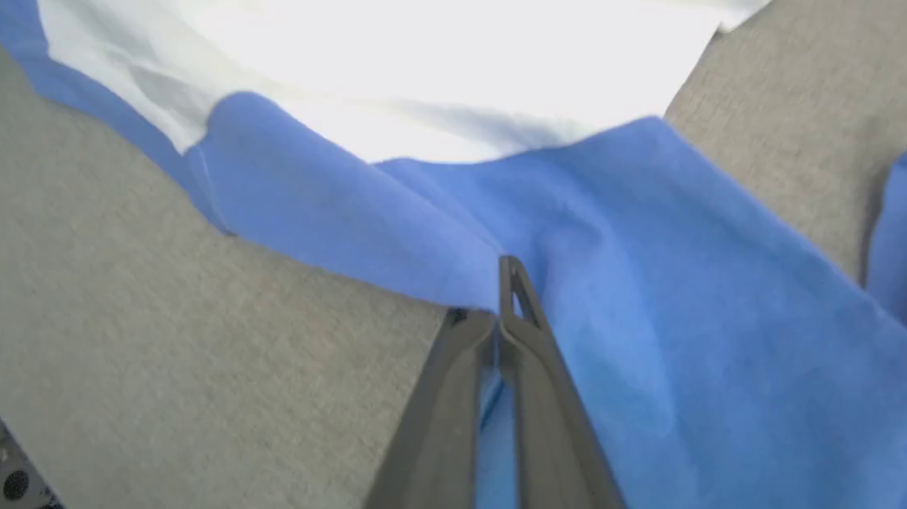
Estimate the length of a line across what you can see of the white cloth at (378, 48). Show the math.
Physical size ≈ 29.3 cm
Endpoints: (49, 48), (703, 48)
Size in pixels = 703 - 49 = 654 px
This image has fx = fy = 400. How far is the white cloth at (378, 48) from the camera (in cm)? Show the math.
Distance = focal length · physical size / size in pixels = 400 · 29.3 / 654 = 17.9 cm
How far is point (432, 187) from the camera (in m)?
0.151
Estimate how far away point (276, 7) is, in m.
0.177
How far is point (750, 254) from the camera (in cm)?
13.5
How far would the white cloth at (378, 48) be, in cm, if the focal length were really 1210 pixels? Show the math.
Distance = focal length · physical size / size in pixels = 1210 · 29.3 / 654 = 54.2 cm
